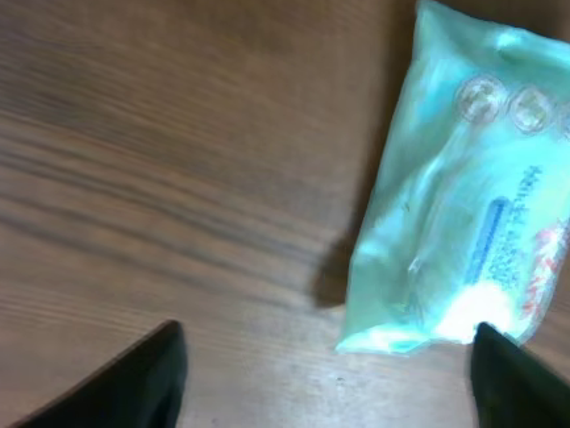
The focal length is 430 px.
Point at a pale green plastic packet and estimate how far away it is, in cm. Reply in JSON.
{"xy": [519, 104], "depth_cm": 12.9}
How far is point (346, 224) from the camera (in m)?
0.161
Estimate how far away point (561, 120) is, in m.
0.130
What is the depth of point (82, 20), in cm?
11.9
